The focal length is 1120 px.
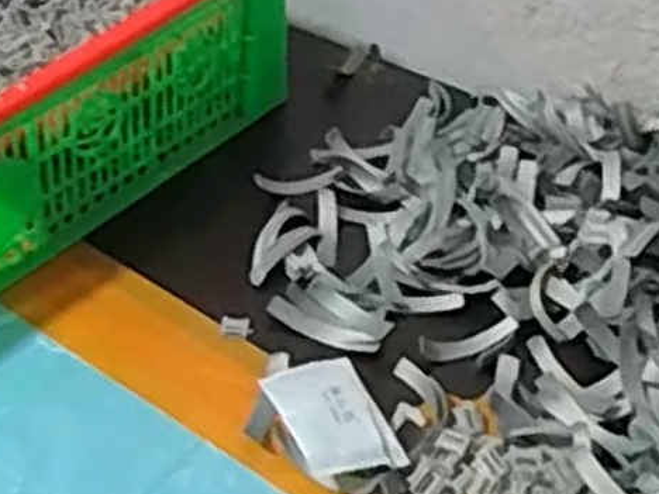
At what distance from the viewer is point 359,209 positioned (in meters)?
0.591

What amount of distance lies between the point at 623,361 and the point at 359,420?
124mm

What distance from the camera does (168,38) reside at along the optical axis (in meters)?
0.563

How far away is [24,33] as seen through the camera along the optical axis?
2.017ft

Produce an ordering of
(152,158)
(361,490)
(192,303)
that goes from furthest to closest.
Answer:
1. (152,158)
2. (192,303)
3. (361,490)

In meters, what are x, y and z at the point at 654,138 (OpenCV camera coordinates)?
(0.164, -0.055, 0.578)

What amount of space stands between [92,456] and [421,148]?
24.9 centimetres

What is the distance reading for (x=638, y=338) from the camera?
0.509 m

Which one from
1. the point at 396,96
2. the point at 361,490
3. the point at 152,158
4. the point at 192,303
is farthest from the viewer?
the point at 396,96

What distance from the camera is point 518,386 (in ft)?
1.645

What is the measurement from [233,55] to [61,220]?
0.138 metres

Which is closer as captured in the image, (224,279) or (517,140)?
(224,279)

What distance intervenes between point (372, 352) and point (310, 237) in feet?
0.269

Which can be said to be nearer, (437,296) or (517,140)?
(437,296)

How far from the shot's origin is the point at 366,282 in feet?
1.820

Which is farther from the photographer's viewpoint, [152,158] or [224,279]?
[152,158]

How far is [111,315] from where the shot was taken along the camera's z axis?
530 mm

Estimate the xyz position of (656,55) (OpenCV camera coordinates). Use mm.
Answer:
(177, -104, 615)

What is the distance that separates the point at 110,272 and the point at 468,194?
0.188m

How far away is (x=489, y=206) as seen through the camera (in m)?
0.579

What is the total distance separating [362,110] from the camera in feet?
2.196

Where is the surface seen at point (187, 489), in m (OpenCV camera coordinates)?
(-0.058, 0.097, 0.459)

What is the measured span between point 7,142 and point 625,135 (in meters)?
0.308
